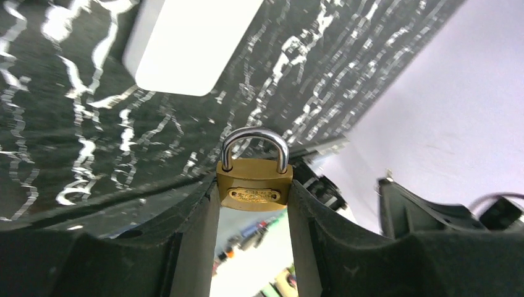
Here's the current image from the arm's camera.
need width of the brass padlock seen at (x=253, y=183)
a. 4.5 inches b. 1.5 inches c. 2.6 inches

b

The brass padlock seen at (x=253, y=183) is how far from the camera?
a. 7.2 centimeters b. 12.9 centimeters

b

